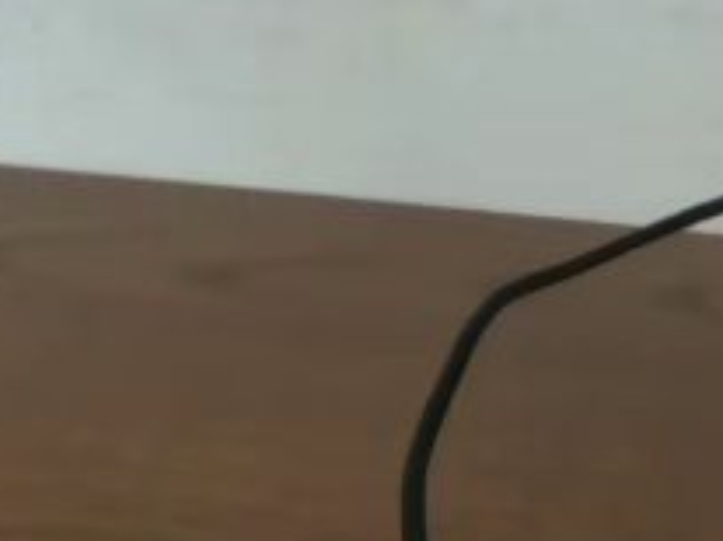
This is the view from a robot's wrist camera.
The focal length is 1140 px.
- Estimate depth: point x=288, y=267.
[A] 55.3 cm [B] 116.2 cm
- [A]
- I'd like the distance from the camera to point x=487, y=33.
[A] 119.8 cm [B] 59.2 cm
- [B]
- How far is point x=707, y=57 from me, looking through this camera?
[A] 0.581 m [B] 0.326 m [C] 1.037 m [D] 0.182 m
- [A]
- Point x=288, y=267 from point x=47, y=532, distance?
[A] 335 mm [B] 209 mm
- [B]
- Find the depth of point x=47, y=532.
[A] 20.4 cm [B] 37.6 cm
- [B]
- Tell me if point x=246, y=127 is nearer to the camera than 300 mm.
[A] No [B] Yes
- [A]
